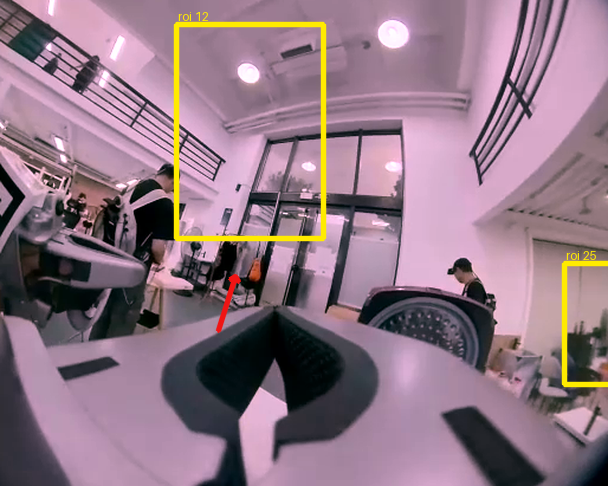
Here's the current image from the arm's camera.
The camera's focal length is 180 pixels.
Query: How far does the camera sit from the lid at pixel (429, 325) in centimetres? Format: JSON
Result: {"value_cm": 30}
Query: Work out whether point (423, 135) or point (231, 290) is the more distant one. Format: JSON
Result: {"value": "point (231, 290)"}
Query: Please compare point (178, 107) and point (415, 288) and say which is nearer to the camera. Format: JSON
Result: {"value": "point (415, 288)"}
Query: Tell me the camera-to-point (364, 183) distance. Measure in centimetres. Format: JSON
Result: {"value_cm": 344}
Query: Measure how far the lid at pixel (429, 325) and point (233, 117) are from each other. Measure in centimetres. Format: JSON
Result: {"value_cm": 624}
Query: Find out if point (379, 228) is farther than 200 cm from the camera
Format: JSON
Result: {"value": true}
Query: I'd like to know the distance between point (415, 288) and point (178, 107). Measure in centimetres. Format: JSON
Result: {"value_cm": 539}
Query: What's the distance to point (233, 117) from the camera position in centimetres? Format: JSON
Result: {"value_cm": 444}
